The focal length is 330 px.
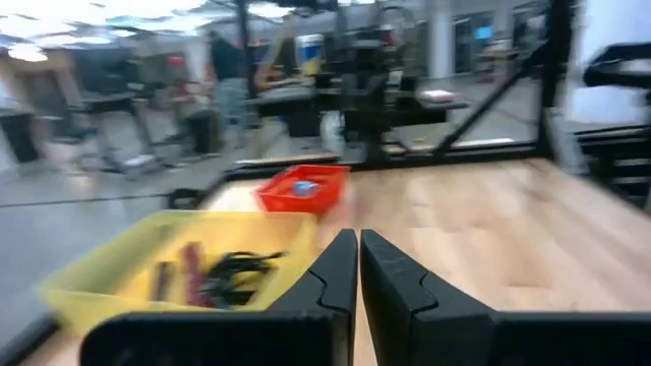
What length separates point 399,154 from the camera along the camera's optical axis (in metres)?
0.710

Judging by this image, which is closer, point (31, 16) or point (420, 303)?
point (420, 303)

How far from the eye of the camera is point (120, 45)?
3.341 metres

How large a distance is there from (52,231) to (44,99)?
6.268ft

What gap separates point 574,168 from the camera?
0.615m

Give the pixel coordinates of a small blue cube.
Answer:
(302,188)

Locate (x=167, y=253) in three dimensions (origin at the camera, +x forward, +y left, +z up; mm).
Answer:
(488, 240, -101)

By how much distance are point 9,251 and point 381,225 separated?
2744mm

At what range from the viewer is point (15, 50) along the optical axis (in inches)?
127.57

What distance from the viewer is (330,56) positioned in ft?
1.877

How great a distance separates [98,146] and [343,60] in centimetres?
391.6

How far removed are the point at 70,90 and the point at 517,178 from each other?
423.9 centimetres

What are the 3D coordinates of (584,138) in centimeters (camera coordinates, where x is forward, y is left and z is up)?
(69.1, -54.3, 10.1)

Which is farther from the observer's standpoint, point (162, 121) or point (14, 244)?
point (162, 121)

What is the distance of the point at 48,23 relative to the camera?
324.6cm

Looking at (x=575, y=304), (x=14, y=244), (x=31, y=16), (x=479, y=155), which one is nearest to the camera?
(x=575, y=304)

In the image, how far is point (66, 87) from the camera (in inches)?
133.11

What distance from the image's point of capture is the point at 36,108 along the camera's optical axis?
340.6 cm
